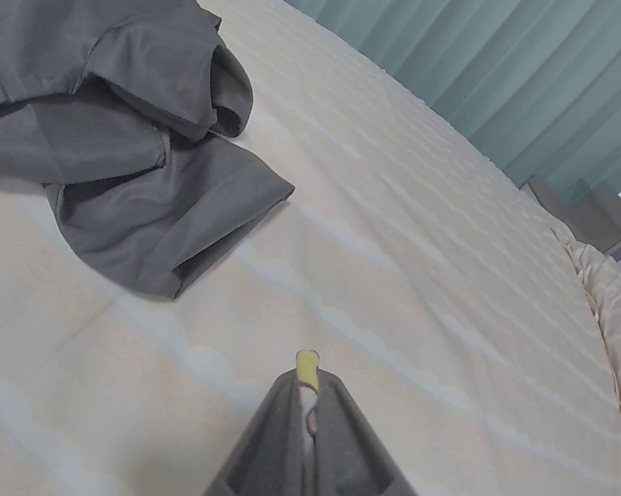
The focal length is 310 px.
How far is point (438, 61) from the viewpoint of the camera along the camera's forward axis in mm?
1016

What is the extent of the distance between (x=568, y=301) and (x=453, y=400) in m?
0.51

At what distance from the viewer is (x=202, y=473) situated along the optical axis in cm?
11.9

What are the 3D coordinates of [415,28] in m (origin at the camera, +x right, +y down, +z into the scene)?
(0.395, -0.804, 0.962)

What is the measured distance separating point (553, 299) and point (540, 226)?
0.35 m

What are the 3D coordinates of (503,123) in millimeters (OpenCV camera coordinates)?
(783, -485, 1082)

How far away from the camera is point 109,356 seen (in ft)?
0.42

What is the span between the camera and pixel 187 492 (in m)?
0.11

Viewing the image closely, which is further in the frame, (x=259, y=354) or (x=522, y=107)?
(x=522, y=107)

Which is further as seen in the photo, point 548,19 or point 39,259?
point 548,19

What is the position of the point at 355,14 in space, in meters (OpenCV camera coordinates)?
(0.175, -0.879, 0.991)

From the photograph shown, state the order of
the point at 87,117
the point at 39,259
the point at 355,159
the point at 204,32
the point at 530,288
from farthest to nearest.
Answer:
1. the point at 530,288
2. the point at 355,159
3. the point at 204,32
4. the point at 87,117
5. the point at 39,259

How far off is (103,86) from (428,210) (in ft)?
1.24

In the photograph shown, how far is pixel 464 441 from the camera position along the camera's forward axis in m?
0.20

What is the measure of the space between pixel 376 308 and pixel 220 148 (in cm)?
16.7

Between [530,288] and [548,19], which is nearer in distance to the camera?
[530,288]

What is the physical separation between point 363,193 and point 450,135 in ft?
1.96

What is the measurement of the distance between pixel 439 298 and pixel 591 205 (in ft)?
4.43

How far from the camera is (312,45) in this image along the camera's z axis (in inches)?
24.40

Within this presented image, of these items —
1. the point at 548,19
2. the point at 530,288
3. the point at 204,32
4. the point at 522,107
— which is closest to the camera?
the point at 204,32

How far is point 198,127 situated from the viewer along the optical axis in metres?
0.21

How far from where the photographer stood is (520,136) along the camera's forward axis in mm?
1090

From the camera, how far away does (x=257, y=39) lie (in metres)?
0.47
